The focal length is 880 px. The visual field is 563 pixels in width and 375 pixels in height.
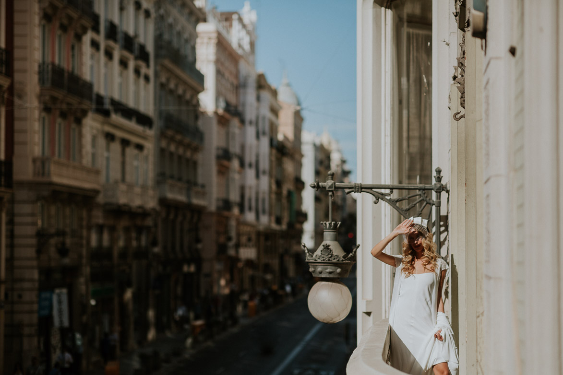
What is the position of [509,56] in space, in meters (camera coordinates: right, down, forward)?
(1.08, -0.62, 4.15)

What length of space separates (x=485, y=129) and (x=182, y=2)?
46017mm

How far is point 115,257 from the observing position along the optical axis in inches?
1427

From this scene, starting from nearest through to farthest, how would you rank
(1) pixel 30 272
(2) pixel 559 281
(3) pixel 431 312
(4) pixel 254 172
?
(2) pixel 559 281
(3) pixel 431 312
(1) pixel 30 272
(4) pixel 254 172

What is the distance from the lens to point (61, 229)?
30328 millimetres

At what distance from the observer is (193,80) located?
50.2 metres

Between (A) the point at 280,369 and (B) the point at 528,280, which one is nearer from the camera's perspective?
(B) the point at 528,280

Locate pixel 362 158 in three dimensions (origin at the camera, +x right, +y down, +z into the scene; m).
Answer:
(1.02, -0.36, 11.11)

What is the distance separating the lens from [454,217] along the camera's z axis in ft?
25.1

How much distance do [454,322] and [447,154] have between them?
5.82ft

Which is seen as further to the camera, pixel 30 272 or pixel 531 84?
pixel 30 272

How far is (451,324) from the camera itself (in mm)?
8109

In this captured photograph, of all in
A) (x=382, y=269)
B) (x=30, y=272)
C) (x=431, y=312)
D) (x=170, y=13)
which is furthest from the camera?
(x=170, y=13)

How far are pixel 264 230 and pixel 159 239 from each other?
32.1 m

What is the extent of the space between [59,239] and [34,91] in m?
5.20

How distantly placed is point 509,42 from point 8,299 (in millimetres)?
25615

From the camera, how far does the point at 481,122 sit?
5.39 metres

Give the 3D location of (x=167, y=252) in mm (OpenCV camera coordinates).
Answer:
(-5852, 3356, 45031)

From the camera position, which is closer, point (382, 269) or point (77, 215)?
point (382, 269)

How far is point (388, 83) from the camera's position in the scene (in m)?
11.2

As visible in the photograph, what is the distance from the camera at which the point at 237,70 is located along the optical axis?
64.6 m

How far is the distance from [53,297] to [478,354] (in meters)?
24.9

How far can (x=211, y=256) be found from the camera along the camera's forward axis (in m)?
54.7
